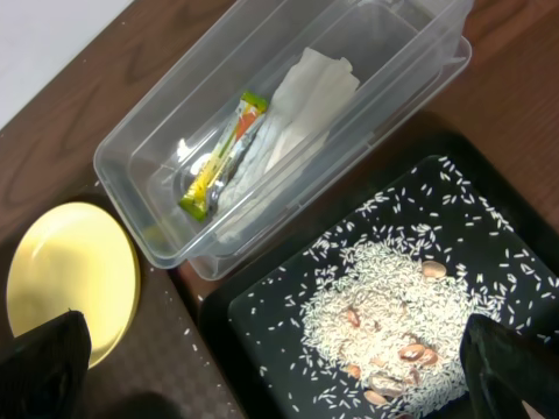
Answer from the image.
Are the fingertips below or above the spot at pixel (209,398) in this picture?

above

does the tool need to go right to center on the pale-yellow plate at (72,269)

no

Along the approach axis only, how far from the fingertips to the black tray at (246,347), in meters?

0.197 m

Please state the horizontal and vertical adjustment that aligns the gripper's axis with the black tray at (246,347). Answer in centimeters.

2.4 cm to the left, then 19.6 cm down

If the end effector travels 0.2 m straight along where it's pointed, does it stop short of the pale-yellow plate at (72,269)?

yes

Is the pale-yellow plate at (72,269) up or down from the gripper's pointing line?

down

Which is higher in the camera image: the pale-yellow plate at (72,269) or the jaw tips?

the pale-yellow plate at (72,269)

